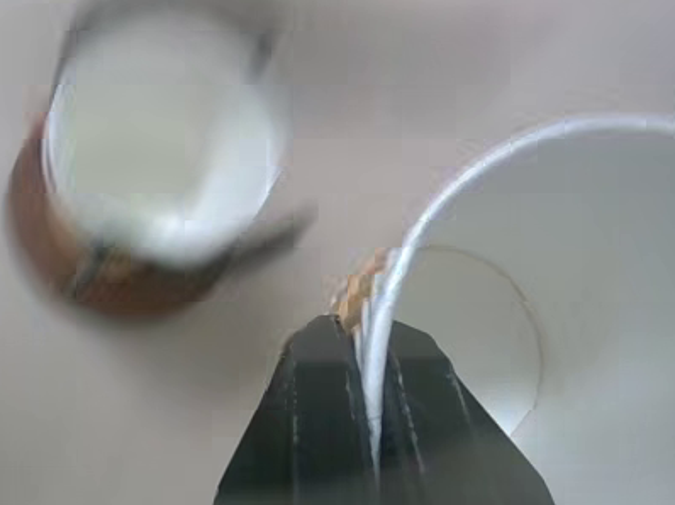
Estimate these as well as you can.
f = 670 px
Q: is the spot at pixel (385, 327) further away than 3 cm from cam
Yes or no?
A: yes
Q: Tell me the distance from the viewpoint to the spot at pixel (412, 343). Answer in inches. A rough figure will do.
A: 3 in
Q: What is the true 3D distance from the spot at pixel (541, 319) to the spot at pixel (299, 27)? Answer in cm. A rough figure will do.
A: 24 cm
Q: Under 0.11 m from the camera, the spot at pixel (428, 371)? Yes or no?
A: yes
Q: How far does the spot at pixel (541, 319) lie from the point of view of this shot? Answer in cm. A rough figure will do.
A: 16 cm
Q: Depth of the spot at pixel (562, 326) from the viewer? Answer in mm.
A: 151 mm
